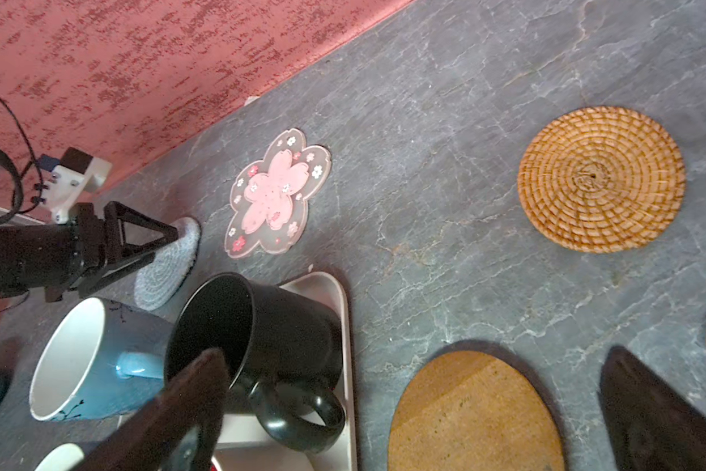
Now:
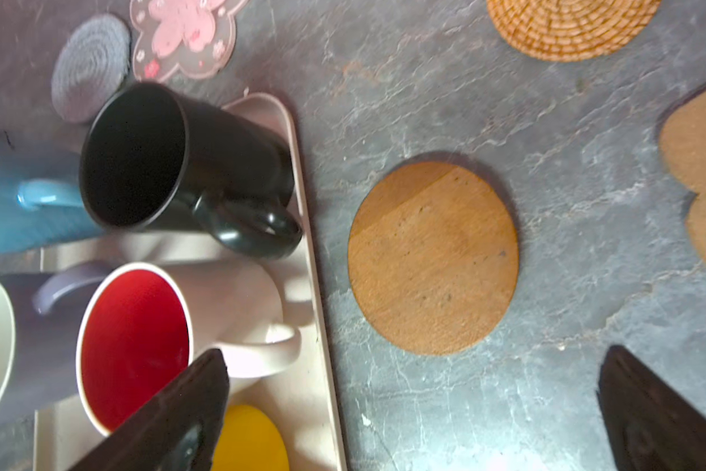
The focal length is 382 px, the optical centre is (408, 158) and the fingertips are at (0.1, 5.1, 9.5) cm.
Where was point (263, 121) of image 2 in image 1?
[321, 298]
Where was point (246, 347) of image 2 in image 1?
out of view
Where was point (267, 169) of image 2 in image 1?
[319, 349]
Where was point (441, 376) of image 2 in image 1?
out of view
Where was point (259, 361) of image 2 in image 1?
out of view
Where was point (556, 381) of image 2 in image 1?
out of view
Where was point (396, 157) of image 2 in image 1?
[439, 342]
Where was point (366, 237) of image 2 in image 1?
[406, 431]
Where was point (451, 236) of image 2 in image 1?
[492, 440]
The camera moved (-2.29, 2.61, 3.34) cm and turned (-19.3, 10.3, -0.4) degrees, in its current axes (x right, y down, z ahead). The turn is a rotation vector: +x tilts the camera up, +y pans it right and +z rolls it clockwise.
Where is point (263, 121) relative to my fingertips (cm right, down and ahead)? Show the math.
Same point in image 1: (321, 298)
Lens distortion: small, but non-square pixels can throw off triangulation
Depth ≈ 30.2 cm
Right of the camera ≈ -11.4 cm
Down from the camera ≈ -2.7 cm
From the fingertips = (right, down, depth) − fingertips = (-11.4, -2.7, 30.2) − (0.1, 5.1, 9.5) = (-11.5, -7.8, 20.7) cm
Between the fingers? no
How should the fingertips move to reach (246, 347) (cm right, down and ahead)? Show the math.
Same point in image 1: out of view, so can't triangulate
Depth ≈ 19.8 cm
Right of the camera ≈ -8.4 cm
Down from the camera ≈ 9.2 cm
From the fingertips = (right, down, depth) − fingertips = (-8.4, 9.2, 19.8) − (0.1, 5.1, 9.5) = (-8.5, 4.1, 10.3) cm
Between the fingers? no
